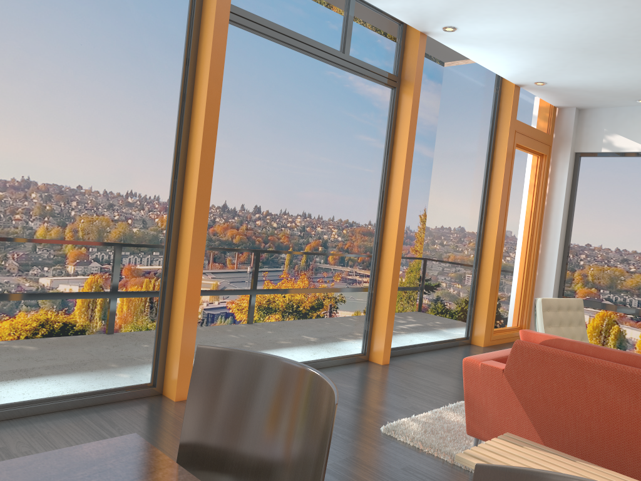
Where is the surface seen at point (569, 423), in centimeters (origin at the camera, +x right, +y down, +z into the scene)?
(121, 92, 271)

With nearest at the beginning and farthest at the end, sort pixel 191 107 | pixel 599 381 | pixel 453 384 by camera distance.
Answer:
pixel 599 381 → pixel 191 107 → pixel 453 384

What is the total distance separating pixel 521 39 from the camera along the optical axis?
5094 mm

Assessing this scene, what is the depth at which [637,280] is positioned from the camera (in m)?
6.90

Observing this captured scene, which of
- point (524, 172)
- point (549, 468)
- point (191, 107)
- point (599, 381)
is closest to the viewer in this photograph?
point (549, 468)

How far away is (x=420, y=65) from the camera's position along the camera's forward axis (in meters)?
5.23

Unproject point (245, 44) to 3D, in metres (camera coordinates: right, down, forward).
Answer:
(-0.54, -1.39, 4.03)

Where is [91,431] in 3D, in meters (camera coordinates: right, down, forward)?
(-1.27, 1.09, 3.07)

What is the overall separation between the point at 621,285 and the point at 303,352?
4557 mm

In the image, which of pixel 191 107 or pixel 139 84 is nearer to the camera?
pixel 139 84

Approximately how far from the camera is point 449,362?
5.65 metres

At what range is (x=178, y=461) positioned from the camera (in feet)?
4.48

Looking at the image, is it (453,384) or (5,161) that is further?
(453,384)

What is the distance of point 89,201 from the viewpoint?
335 centimetres

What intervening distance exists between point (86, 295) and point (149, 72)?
1.45m

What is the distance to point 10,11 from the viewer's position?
2948 mm

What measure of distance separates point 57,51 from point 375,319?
352 cm

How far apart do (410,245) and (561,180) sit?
9.72 feet

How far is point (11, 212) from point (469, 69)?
4.90 meters

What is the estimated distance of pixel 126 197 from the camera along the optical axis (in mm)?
3510

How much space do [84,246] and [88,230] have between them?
0.10 meters

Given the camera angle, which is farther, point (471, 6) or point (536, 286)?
point (536, 286)

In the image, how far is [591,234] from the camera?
7.31m
